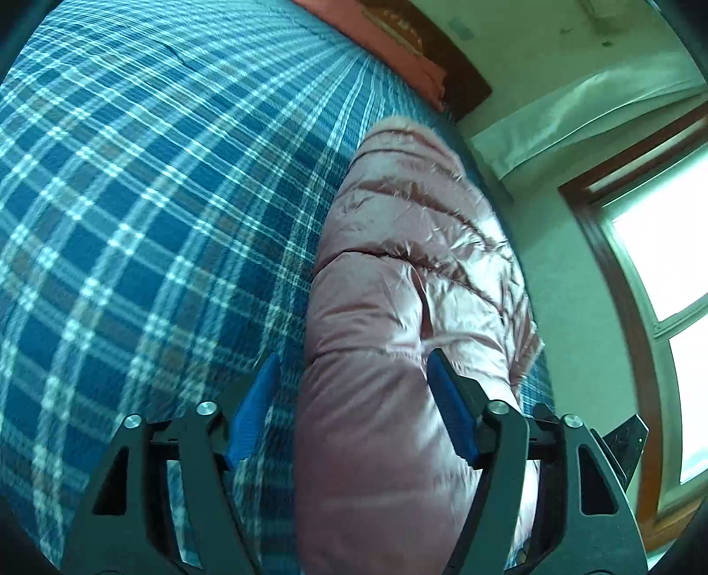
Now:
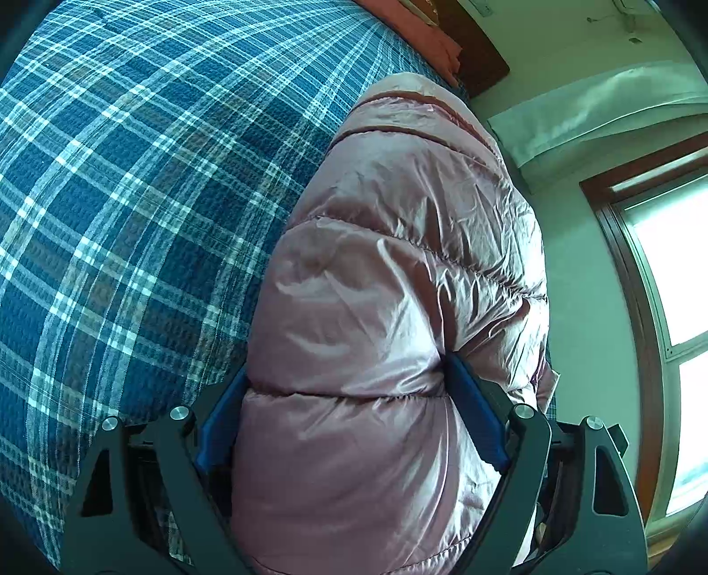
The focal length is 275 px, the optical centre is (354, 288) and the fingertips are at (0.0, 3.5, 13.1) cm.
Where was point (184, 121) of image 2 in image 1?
[248, 155]
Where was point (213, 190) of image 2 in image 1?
[271, 212]
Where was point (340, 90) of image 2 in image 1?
[347, 124]
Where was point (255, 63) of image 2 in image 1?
[291, 106]
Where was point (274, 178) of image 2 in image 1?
[309, 197]
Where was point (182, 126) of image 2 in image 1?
[248, 159]
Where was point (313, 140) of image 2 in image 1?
[333, 166]
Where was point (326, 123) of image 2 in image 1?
[341, 152]
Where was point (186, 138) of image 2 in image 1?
[251, 170]
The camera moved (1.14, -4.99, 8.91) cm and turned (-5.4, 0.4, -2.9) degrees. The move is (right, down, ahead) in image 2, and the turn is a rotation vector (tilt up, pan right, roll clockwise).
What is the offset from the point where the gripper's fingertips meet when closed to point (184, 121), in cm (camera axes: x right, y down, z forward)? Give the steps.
In image 1: (248, 155)
Lens distortion: too large to triangulate
Depth ≈ 11.1 cm
Right of the camera ≈ -9.6 cm
Down from the camera ≈ -9.4 cm
From the fingertips = (right, down, depth) - fingertips = (-9.6, -9.4, 11.1) - (0.0, 3.5, 13.1) = (-9.6, -12.9, -2.0) cm
Between the fingers? no
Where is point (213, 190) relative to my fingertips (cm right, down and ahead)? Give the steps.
In image 1: (271, 212)
Lens distortion: too large to triangulate
Depth ≈ 12.1 cm
Right of the camera ≈ -7.2 cm
Down from the camera ≈ -5.0 cm
From the fingertips = (right, down, depth) - fingertips = (-7.2, -5.0, 12.1) - (0.0, 3.5, 13.1) = (-7.2, -8.5, -1.0) cm
Between the fingers? no
